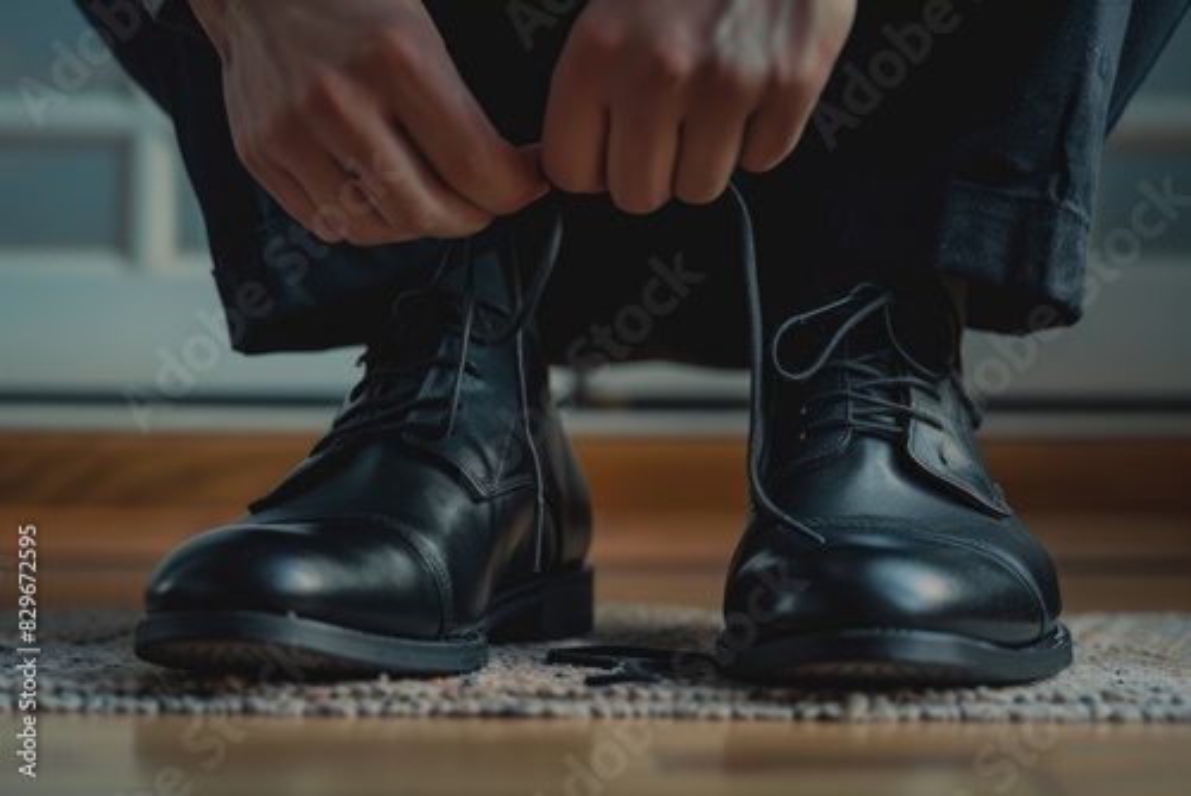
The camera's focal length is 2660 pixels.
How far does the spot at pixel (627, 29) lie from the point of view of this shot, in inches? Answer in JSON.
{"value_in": 30.3}
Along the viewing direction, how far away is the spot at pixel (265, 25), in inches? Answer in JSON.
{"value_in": 32.7}
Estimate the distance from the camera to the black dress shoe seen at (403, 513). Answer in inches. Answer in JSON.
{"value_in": 35.3}
